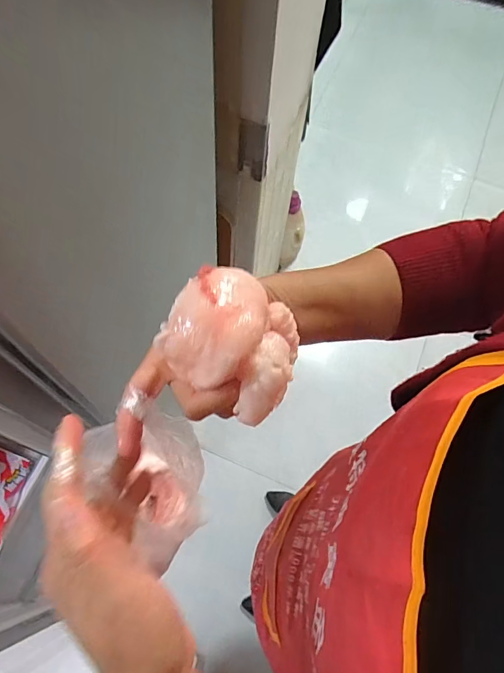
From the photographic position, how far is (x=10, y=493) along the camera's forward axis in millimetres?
721

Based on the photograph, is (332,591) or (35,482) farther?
(35,482)

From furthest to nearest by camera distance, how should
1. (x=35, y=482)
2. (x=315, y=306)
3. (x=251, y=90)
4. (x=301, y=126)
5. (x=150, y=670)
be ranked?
1. (x=301, y=126)
2. (x=251, y=90)
3. (x=35, y=482)
4. (x=315, y=306)
5. (x=150, y=670)

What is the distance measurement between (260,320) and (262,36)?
0.750 meters

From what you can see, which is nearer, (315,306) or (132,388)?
(132,388)

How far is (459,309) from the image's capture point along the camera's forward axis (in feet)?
1.189

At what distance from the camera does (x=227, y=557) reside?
135.3cm

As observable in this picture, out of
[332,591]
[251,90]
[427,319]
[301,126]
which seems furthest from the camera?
[301,126]

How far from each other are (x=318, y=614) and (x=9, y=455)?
71.2 cm

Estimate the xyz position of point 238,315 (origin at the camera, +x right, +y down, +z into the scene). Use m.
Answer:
(-0.008, -0.009, 0.233)

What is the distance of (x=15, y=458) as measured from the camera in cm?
76.0

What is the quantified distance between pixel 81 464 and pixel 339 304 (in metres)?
0.217

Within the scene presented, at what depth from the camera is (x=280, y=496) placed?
1.360 meters

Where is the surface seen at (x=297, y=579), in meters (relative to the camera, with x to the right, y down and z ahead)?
(0.042, 0.229, 0.372)

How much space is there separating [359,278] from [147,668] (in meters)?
0.284

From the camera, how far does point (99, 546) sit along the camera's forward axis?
181 millimetres

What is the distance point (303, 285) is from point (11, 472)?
70.2 cm

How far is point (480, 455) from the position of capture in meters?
0.175

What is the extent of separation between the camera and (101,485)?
0.774ft

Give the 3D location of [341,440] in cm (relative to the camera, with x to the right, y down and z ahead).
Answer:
(28.6, 34.8, 134.2)

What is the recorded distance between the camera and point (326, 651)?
0.773 feet

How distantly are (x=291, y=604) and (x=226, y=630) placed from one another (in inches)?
42.19
